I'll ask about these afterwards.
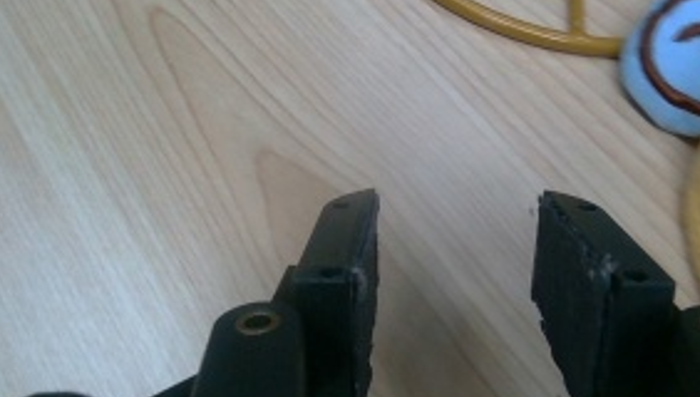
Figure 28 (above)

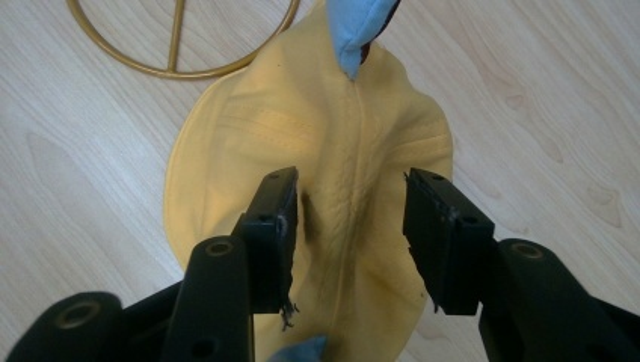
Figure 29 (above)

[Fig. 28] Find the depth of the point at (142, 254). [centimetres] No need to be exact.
13cm
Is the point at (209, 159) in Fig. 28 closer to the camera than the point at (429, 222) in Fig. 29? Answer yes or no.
no
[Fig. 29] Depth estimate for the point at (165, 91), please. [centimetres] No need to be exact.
22cm
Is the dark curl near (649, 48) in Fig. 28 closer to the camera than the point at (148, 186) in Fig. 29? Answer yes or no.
yes
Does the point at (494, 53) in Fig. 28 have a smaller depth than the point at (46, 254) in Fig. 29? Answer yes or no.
yes
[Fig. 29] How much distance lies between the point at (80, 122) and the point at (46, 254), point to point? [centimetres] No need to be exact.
9cm
